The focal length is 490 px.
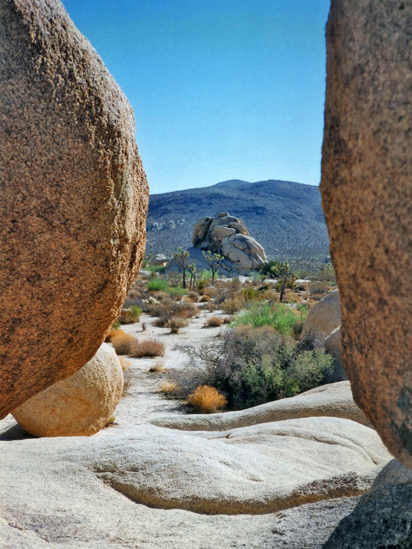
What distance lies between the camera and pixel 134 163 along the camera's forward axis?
8.89ft

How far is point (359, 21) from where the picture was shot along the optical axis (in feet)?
6.10

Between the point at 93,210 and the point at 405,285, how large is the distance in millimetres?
1400

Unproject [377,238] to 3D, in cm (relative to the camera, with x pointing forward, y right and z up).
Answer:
(179, 62, 13)

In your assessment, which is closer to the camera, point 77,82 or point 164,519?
point 77,82

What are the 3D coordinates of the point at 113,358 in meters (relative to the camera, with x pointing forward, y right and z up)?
(7.14, -1.34, -1.22)

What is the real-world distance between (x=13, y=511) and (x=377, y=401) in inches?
98.6

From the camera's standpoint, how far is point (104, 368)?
6.84 metres

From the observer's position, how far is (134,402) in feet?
32.7

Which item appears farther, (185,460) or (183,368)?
(183,368)

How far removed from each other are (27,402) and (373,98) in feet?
20.2

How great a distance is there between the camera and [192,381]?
10641mm

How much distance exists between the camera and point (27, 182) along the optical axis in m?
2.14

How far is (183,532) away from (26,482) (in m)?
1.40

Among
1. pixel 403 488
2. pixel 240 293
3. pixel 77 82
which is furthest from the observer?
pixel 240 293

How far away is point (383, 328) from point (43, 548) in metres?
2.24

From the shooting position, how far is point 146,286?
33688 millimetres

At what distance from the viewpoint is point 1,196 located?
211cm

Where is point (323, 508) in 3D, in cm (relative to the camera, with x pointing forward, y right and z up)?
(304, 72, -144)

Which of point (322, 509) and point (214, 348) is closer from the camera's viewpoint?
point (322, 509)

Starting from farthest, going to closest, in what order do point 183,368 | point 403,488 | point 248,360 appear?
point 183,368, point 248,360, point 403,488

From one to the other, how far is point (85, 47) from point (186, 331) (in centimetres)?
1681

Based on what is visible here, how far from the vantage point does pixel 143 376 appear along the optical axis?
1203 cm
